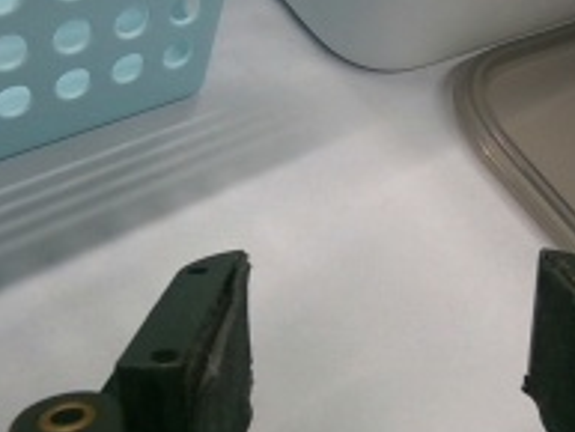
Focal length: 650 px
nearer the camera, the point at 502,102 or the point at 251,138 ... the point at 251,138
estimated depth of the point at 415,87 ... 23.4 cm
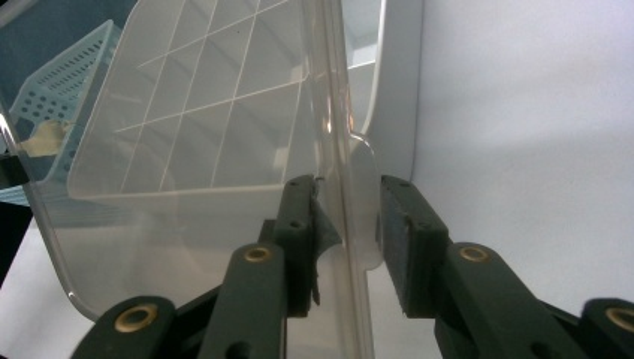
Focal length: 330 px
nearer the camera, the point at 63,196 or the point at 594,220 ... the point at 594,220
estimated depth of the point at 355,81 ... 18.6 cm
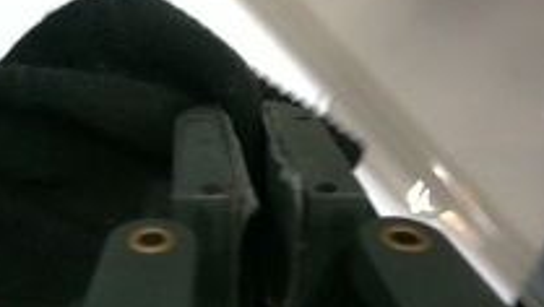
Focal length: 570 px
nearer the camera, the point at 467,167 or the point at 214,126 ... the point at 214,126
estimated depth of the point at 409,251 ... 6.9 cm
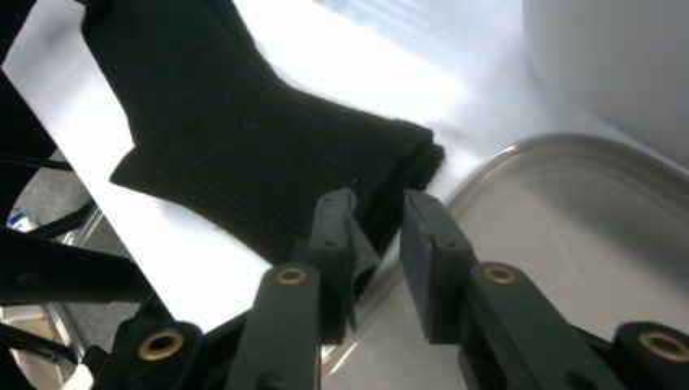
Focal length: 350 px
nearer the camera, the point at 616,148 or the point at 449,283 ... the point at 449,283
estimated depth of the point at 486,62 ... 13.8 cm
